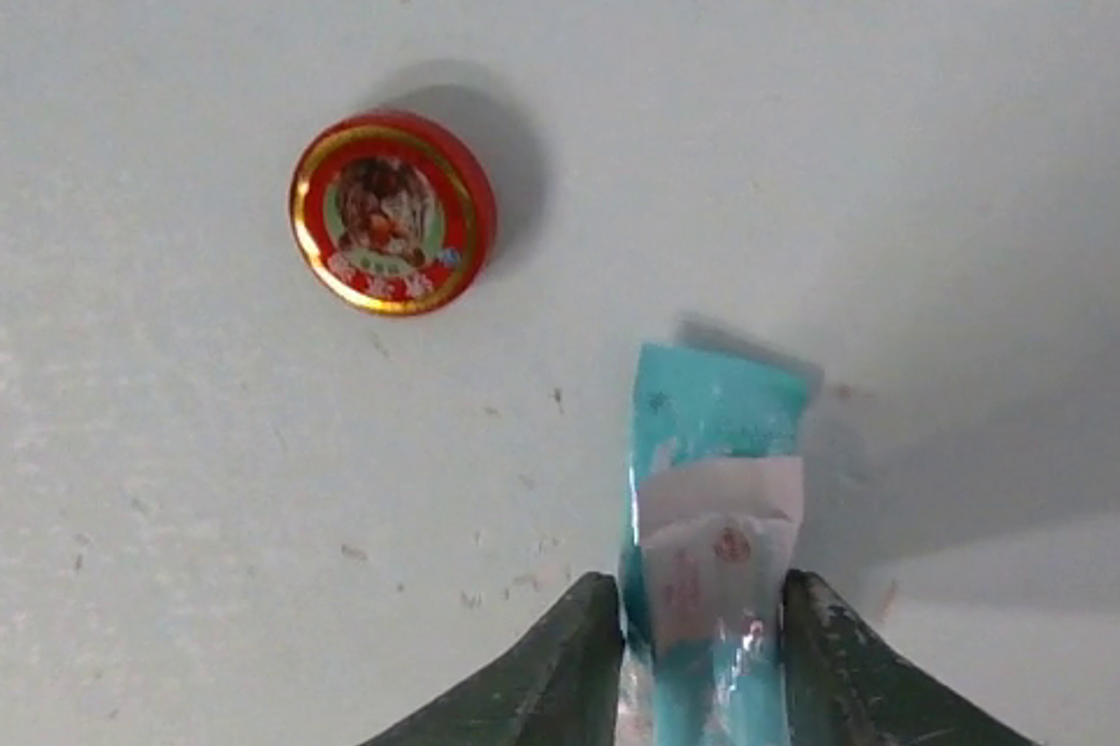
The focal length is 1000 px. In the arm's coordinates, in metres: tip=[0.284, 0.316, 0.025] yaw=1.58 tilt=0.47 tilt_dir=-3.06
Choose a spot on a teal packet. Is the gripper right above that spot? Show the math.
Teal packet: pixel (719, 403)
Going straight down, the gripper lands at: (699, 590)
Gap right in the image ≈ 0.002 m
Gap up in the image ≈ 0.029 m
Image right, in the arm's axes = (cos(yaw), sin(yaw)) = (cos(1.58), sin(1.58)) = (-0.009, 1.000)
Image up, in the arm's axes = (-sin(yaw), cos(yaw)) = (-1.000, -0.009)
Move = gap right · image right + gap up · image up = 0.002 · (-0.009, 1.000) + 0.029 · (-1.000, -0.009) = (-0.029, 0.002) m
Target = tip + move = (0.284, 0.316) + (-0.029, 0.002) = (0.255, 0.318) m
Distance to move = √((-0.029)² + 0.002²) = 0.029 m
Lined up (within 0.02 m)? 0.029 ≥ 0.02, so no
